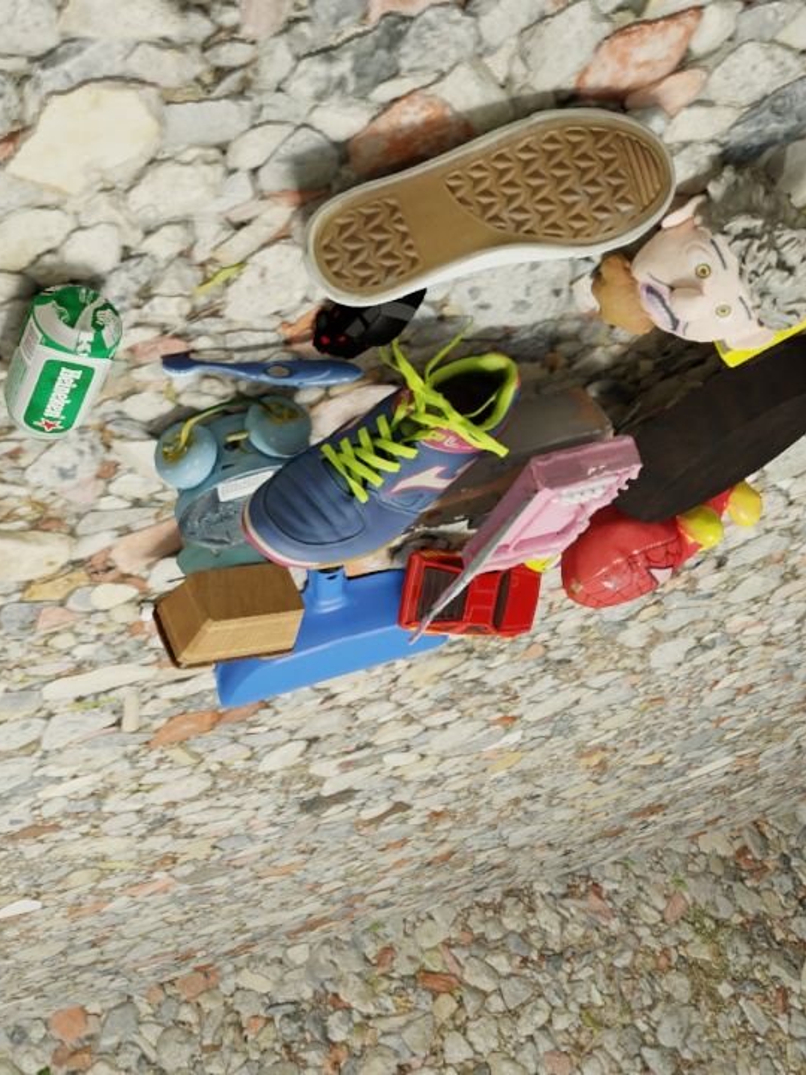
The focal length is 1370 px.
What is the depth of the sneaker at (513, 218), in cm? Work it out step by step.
Edges: (305, 244), (670, 161)
Actual size across the line of sight ≈ 22.6 cm
Apparent size = √((670 − 305)² + (244 − 161)²) = 374 px
Depth = focal length × actual size ÷ apparent size = 1370 × 22.6 ÷ 374 = 82.8 cm
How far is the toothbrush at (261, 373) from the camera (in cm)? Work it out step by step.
Edges: (162, 366), (362, 375)
Actual size across the line of sight ≈ 13.4 cm
Apparent size = √((362 − 162)² + (375 − 366)²) = 200 px
Depth = focal length × actual size ÷ apparent size = 1370 × 13.4 ÷ 200 = 91.8 cm
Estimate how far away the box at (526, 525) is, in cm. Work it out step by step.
Edges: (614, 437), (419, 637)
Actual size across the line of sight ≈ 22.2 cm
Apparent size = √((614 − 419)² + (637 − 437)²) = 279 px
Depth = focal length × actual size ÷ apparent size = 1370 × 22.2 ÷ 279 = 109.0 cm
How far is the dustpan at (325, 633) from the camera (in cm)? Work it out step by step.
Edges: (220, 703), (444, 637)
Actual size across the line of sight ≈ 22.4 cm
Apparent size = √((444 − 220)² + (703 − 637)²) = 234 px
Depth = focal length × actual size ÷ apparent size = 1370 × 22.4 ÷ 234 = 131.1 cm
